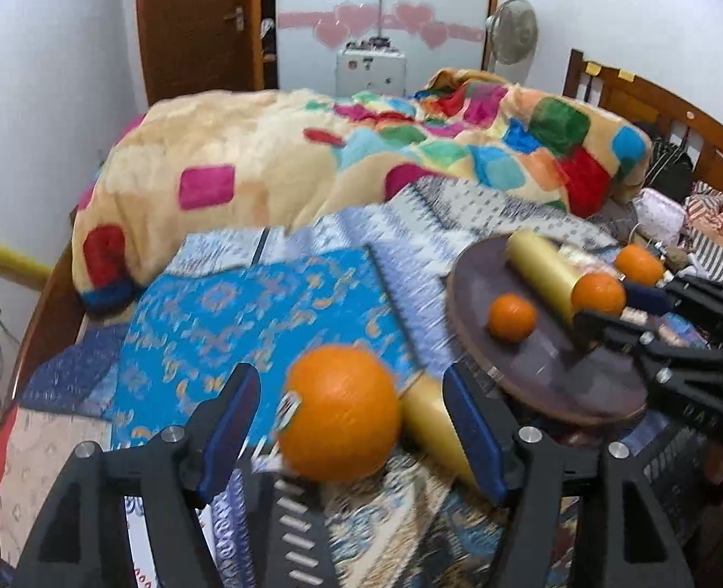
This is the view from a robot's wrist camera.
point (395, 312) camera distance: 238 mm
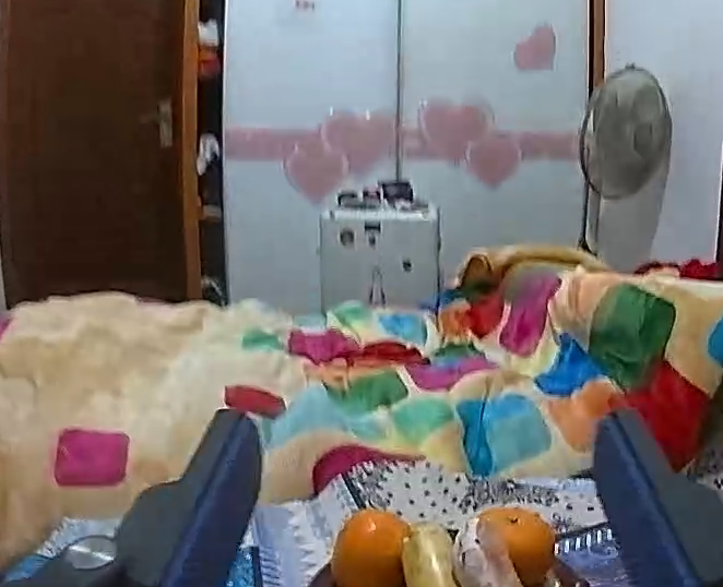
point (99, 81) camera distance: 2606 mm
